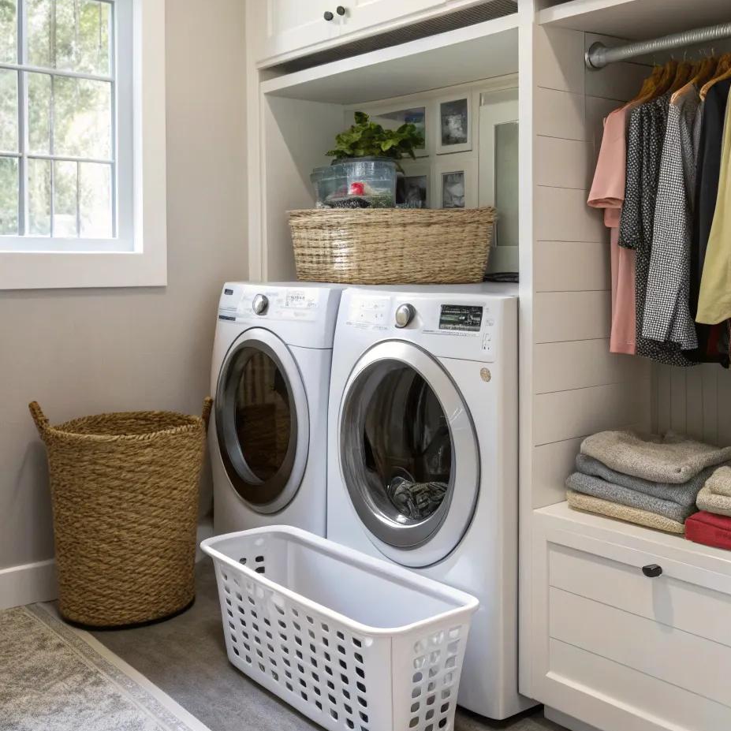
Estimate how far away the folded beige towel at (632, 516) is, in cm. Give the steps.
Edges: (566, 499), (684, 529)
Real size ≈ 26.5 cm
Size in the image = sqrt((684 - 566)^2 + (529 - 499)^2) = 122 px
Focal length ≈ 910 px
Depth = focal length * real size / size in the image = 910 * 26.5 / 122 = 197.7 cm
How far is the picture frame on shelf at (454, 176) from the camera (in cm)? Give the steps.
Edges: (454, 153), (454, 208)
Real size ≈ 18.1 cm
Size in the image = 208 - 153 = 55 px
Depth = focal length * real size / size in the image = 910 * 18.1 / 55 = 299.5 cm
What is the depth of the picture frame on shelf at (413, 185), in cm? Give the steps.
Edges: (418, 156), (417, 208)
Real size ≈ 17.9 cm
Size in the image = sqrt((418 - 417)^2 + (208 - 156)^2) = 52 px
Depth = focal length * real size / size in the image = 910 * 17.9 / 52 = 313.2 cm
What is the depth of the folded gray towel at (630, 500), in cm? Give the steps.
Edges: (567, 478), (693, 512)
Real size ≈ 28.5 cm
Size in the image = sqrt((693 - 567)^2 + (512 - 478)^2) = 131 px
Depth = focal length * real size / size in the image = 910 * 28.5 / 131 = 198.0 cm
